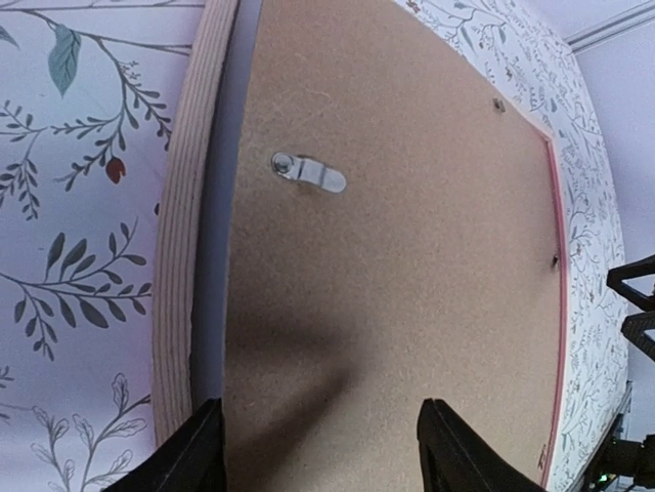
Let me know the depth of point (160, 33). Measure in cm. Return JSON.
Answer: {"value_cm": 13.2}
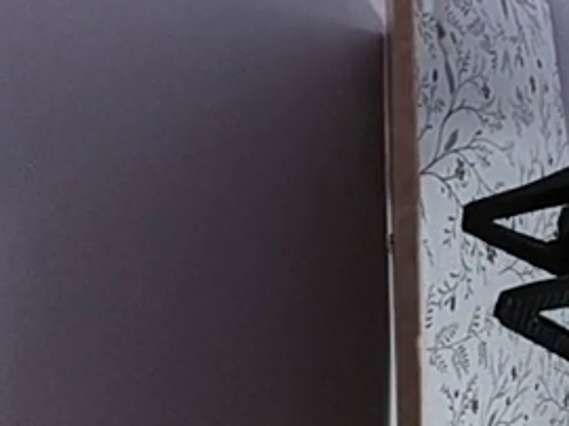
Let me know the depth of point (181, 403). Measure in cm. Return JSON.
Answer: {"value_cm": 25.3}
